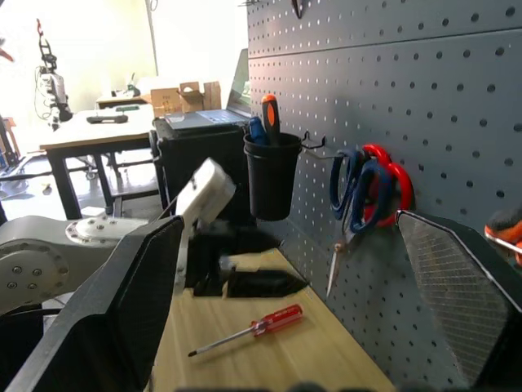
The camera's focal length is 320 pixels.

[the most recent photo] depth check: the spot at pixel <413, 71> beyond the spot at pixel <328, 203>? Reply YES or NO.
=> NO.
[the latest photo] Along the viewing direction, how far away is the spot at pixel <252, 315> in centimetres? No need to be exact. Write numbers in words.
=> Fifty centimetres.
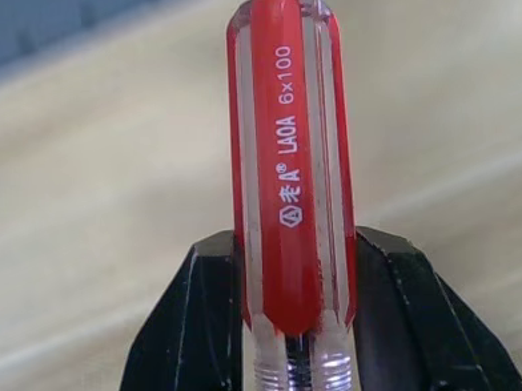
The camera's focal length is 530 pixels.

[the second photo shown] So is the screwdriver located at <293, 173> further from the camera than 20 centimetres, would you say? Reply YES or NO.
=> NO.
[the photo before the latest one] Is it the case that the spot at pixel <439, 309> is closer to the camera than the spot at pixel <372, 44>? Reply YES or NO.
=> YES.
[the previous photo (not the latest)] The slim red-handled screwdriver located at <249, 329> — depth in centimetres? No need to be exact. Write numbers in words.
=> Forty-six centimetres.
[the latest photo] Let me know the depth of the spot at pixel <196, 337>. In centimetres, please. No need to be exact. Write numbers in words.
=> Seven centimetres.
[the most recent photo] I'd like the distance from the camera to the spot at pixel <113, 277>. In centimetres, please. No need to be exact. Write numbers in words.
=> Sixteen centimetres.
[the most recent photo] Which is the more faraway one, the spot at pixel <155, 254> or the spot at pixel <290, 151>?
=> The spot at pixel <155, 254>.
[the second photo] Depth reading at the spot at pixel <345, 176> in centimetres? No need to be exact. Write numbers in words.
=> Ten centimetres.
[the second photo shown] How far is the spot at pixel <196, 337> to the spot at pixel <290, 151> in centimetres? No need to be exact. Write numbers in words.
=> Four centimetres.
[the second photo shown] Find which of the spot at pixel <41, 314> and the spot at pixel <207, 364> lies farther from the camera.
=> The spot at pixel <41, 314>.
